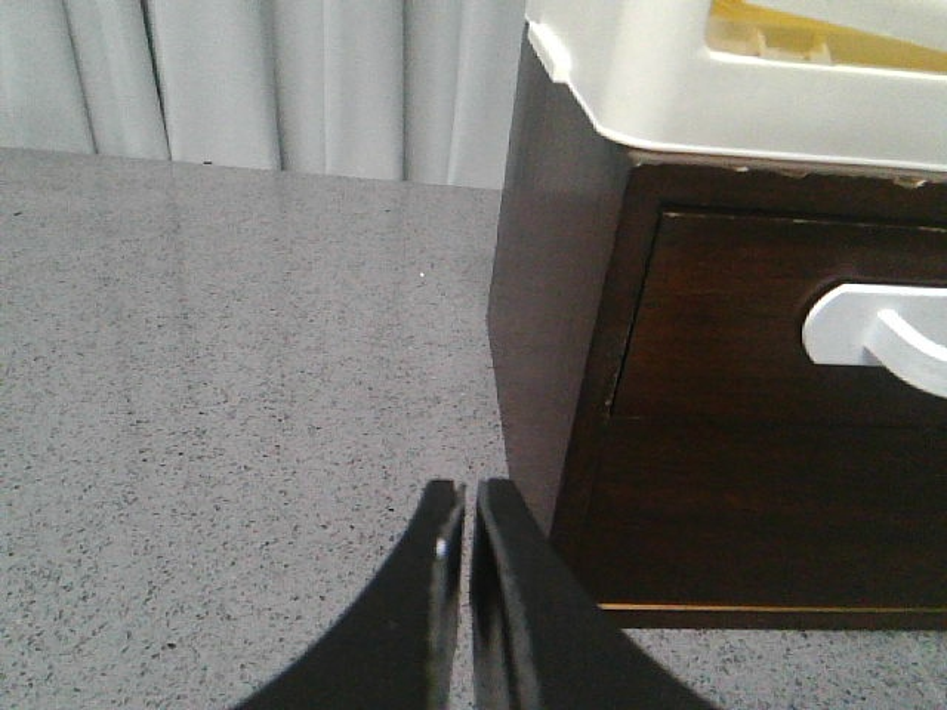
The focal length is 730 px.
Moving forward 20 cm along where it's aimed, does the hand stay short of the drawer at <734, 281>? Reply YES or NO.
NO
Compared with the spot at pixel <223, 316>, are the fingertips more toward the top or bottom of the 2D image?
bottom
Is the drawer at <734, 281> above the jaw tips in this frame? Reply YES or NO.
YES
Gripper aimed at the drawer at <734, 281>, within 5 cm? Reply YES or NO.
NO
